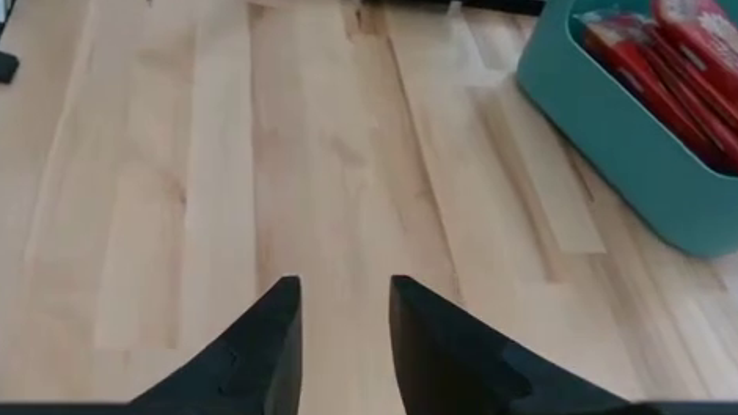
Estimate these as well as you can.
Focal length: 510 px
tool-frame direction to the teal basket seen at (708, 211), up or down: down
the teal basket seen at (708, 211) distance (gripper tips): 15 in
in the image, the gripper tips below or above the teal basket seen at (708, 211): below
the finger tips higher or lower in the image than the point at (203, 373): higher
